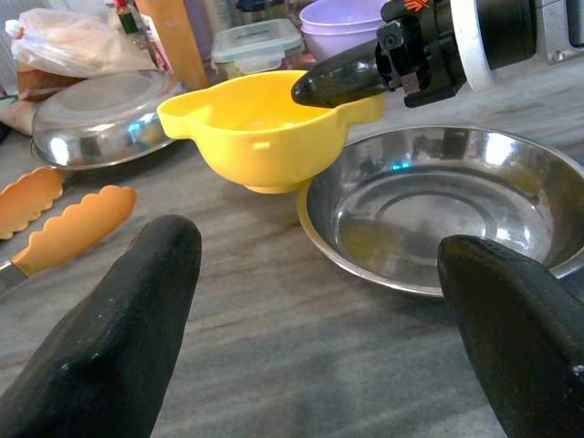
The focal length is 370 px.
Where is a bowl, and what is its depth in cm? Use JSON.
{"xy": [266, 141], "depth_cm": 20.2}
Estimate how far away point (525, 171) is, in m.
0.230
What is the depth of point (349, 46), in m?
0.407
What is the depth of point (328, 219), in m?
0.237
